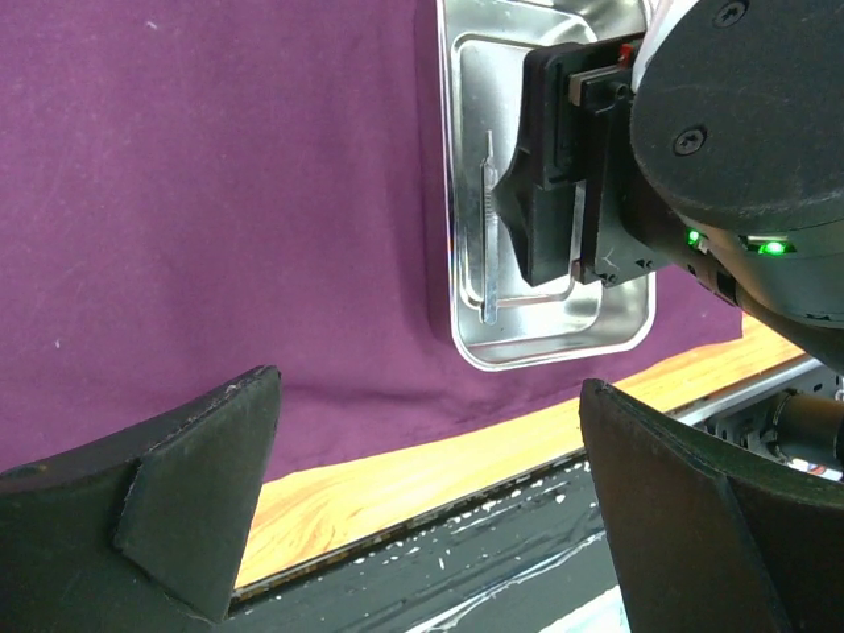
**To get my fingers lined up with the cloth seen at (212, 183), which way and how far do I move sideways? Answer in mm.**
left 116

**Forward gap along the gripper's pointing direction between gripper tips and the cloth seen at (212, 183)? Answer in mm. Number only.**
142

